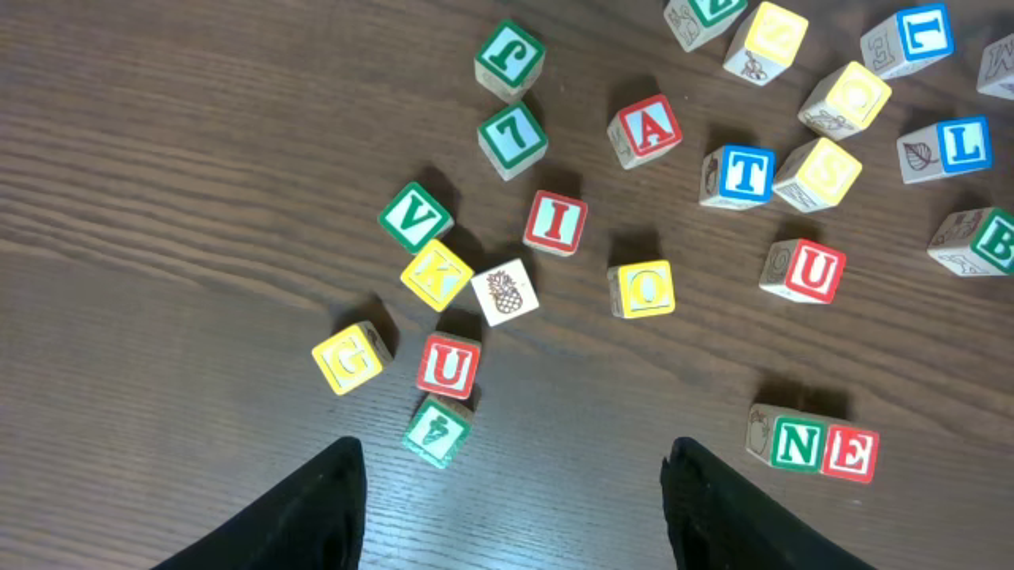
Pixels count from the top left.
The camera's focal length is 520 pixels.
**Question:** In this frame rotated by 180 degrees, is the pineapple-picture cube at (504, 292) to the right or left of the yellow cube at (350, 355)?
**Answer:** left

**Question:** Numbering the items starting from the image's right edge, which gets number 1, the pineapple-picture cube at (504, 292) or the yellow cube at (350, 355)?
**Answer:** the pineapple-picture cube

